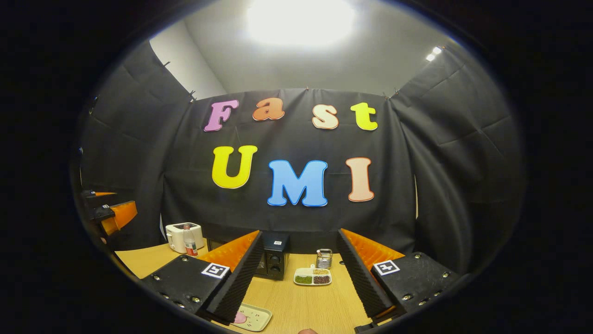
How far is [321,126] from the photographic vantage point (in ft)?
3.097

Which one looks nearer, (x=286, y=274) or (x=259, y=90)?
(x=286, y=274)

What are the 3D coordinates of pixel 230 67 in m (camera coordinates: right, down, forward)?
(-1.104, -1.889, 1.676)

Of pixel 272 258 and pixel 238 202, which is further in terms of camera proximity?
pixel 238 202

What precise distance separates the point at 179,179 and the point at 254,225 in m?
0.704

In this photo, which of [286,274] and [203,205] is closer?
[286,274]

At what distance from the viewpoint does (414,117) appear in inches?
30.92

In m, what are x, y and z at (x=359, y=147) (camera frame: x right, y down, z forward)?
(0.396, -0.167, 0.896)

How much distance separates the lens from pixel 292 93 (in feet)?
3.525

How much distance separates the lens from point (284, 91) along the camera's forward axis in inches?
42.77

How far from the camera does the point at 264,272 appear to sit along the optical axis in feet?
1.431

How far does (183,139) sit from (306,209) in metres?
1.160

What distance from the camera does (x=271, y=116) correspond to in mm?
981

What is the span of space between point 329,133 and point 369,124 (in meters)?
0.346

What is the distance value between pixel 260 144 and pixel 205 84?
194.3 centimetres

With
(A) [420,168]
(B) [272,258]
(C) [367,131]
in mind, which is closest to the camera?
(B) [272,258]

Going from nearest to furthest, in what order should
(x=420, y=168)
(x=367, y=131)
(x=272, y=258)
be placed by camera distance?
(x=272, y=258), (x=420, y=168), (x=367, y=131)

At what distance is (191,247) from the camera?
446 millimetres

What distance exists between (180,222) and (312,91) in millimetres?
1567

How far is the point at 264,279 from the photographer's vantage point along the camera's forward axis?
42.6cm

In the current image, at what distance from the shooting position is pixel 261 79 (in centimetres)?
197.3

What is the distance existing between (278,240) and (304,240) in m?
0.255

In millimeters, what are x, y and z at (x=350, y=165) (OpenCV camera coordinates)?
(316, -29, 857)
